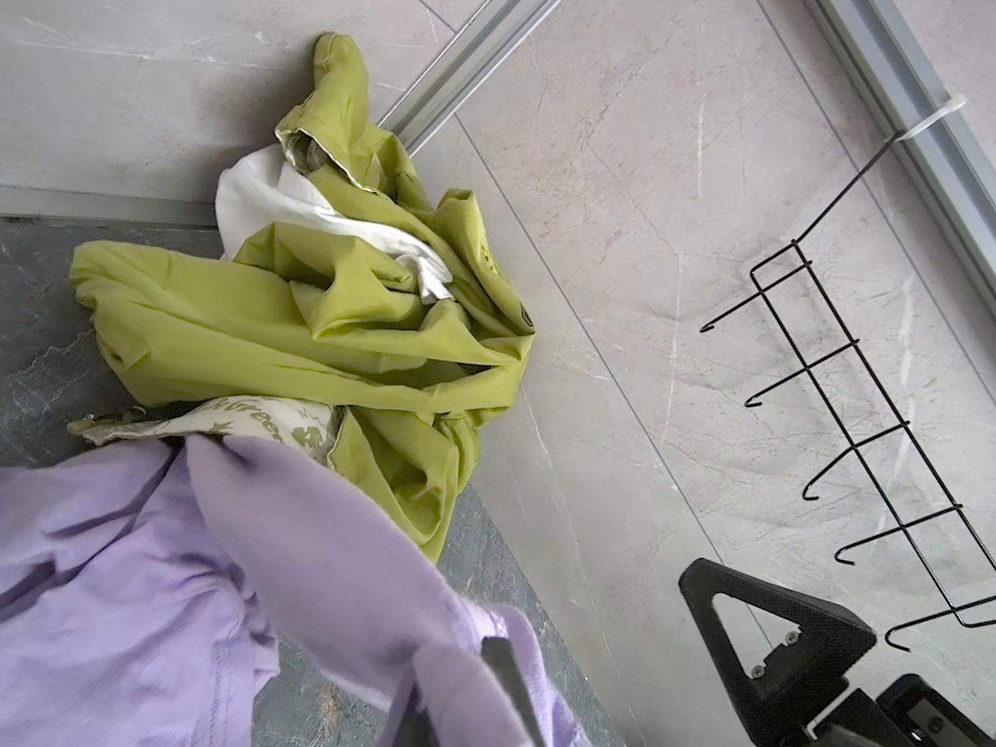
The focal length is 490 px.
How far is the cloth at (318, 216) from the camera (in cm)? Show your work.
Actual size ≈ 15.6 cm
Edge pixels: (216, 194), (419, 239)
Size in the image = √((419 − 216)² + (239 − 194)²) = 208 px
Depth = focal length × actual size ÷ size in the image = 490 × 15.6 ÷ 208 = 36.8 cm
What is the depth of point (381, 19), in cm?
38.7
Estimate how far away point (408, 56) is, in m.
0.445
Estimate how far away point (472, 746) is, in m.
0.063
